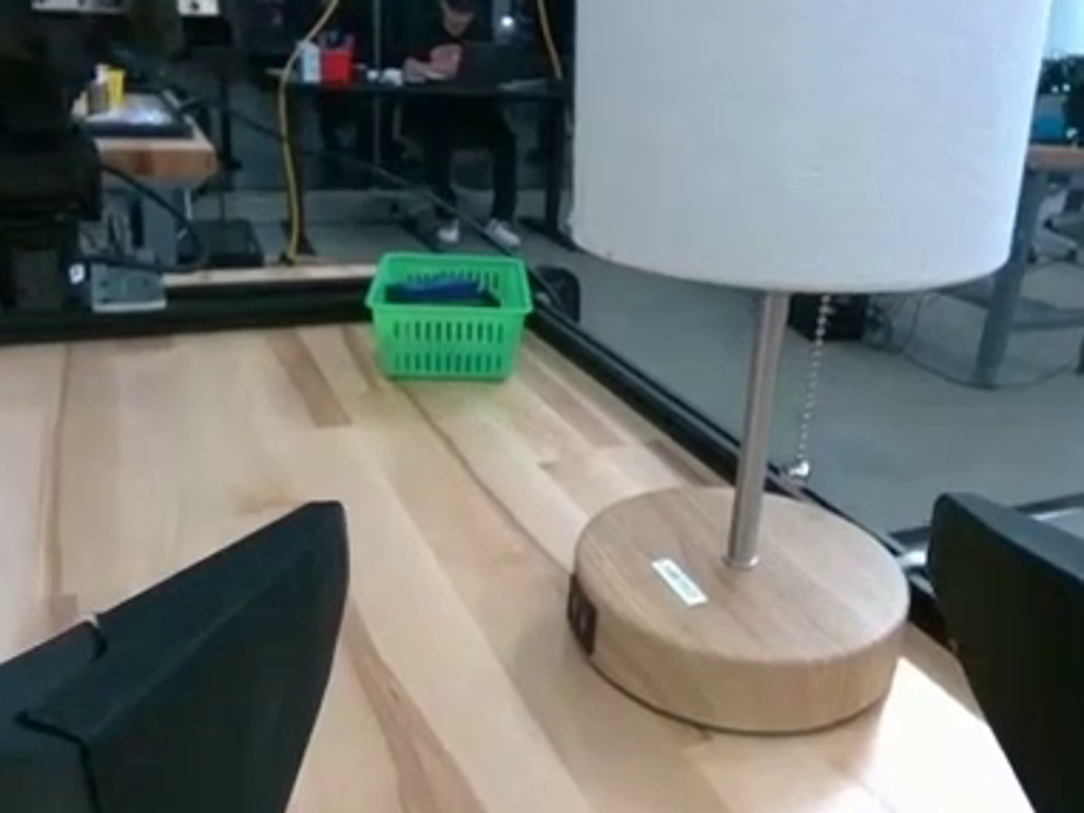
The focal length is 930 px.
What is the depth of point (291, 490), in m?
0.491
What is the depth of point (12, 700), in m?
0.063
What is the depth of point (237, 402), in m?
0.595
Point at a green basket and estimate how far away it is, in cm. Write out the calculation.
Location: (450, 342)
Endpoints: (373, 314), (523, 319)
Size in the image = √((523 − 373)² + (319 − 314)²) = 150 px
True size ≈ 10.3 cm
Depth = focal length × true size / size in the image = 930 × 10.3 / 150 = 63.9 cm
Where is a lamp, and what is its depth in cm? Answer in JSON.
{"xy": [817, 18], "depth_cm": 25.0}
